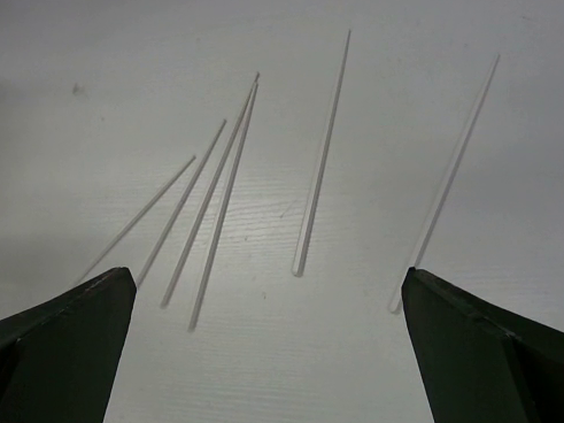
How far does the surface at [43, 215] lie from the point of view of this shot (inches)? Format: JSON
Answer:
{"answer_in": 17.2}
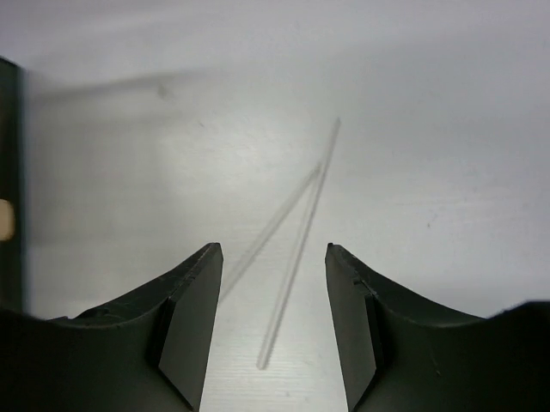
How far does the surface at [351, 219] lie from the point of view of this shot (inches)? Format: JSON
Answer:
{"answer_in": 11.6}
